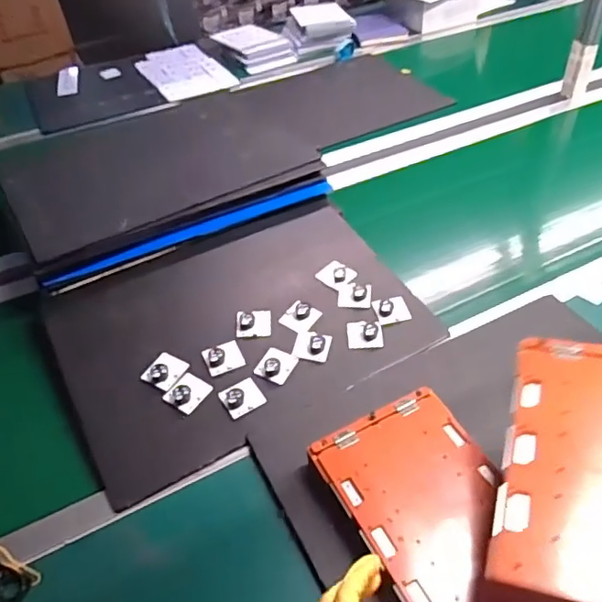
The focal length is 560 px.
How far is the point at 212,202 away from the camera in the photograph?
91.8 centimetres

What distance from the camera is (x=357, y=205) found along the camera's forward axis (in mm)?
1338

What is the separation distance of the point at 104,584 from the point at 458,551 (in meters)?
0.38

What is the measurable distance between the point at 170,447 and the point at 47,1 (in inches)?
86.32

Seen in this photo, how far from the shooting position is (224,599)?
623mm

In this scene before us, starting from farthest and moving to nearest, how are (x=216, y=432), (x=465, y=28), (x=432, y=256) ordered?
(x=465, y=28)
(x=432, y=256)
(x=216, y=432)

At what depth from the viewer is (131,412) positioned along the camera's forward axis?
2.316ft

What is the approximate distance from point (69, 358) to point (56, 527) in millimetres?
214

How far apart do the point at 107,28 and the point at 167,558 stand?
8.239 feet

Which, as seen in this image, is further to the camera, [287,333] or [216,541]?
[287,333]

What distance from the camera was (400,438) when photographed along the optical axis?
2.044 ft

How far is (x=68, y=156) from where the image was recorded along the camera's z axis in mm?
1049

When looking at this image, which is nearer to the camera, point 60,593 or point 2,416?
point 60,593

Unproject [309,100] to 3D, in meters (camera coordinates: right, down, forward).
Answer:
(0.018, -0.420, 1.171)

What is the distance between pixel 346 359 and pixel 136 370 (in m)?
0.28

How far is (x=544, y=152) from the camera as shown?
4.189 ft

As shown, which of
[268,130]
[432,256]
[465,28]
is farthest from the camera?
[465,28]

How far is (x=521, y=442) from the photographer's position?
48.3 centimetres

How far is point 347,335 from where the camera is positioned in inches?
30.67

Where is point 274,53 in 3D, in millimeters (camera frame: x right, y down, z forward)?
(-67, -643, 1459)

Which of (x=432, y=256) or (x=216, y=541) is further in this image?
(x=432, y=256)

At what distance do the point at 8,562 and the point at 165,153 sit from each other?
2.444 feet

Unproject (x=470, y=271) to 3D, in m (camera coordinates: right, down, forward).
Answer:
(0.452, -0.078, 1.462)
